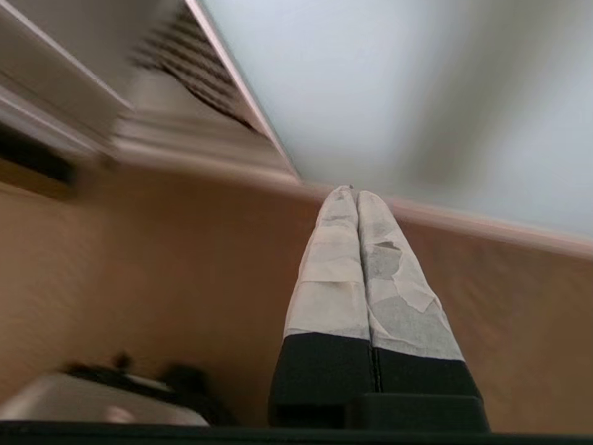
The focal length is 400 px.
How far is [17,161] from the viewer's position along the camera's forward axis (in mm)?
880

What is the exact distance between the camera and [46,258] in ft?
3.160

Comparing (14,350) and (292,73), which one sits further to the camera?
(14,350)

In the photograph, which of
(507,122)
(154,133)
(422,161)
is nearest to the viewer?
(507,122)

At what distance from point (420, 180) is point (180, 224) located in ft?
1.822

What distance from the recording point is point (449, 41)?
341 mm

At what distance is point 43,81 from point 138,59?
23.2 centimetres

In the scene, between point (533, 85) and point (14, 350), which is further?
point (14, 350)

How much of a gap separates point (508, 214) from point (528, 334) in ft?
0.843

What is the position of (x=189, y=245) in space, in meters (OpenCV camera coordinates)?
(-0.242, 0.051, 0.918)

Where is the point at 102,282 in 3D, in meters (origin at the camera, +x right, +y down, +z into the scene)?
(-0.445, 0.137, 0.932)

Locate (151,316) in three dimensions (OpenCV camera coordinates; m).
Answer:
(-0.323, 0.208, 0.895)

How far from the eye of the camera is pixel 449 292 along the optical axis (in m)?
0.798

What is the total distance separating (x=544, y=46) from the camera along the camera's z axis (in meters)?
0.314

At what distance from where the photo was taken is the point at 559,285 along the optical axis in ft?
2.507

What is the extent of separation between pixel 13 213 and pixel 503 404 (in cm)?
118.7

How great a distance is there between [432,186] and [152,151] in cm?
60.7

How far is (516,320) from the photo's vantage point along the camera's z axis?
2.510ft

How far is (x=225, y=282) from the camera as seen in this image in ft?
2.903

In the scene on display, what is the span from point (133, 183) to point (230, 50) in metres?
0.627

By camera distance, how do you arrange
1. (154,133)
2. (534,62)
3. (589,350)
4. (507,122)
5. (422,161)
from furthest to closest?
(154,133)
(589,350)
(422,161)
(507,122)
(534,62)

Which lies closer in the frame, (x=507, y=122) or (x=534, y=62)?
(x=534, y=62)

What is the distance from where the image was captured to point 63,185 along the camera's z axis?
38.18 inches
